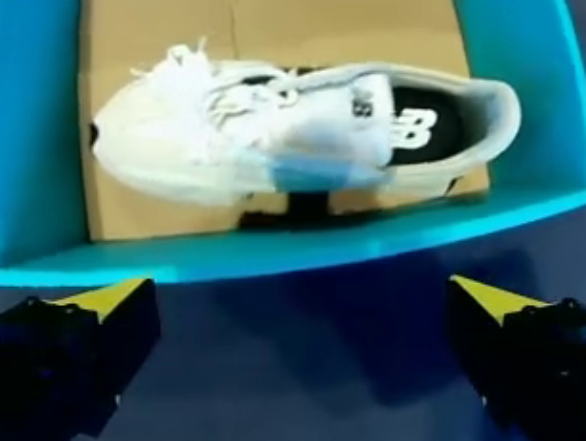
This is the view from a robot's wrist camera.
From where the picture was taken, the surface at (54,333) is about 7.0 cm away.
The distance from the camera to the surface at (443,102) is 26.6 cm.
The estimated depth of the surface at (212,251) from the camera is 22.8 cm.
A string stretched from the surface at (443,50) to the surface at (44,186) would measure 34.9 cm.
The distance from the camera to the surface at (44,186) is 25.0 cm.
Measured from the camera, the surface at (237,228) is 32.1 cm away.
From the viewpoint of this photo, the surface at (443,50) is 32.0 cm away.
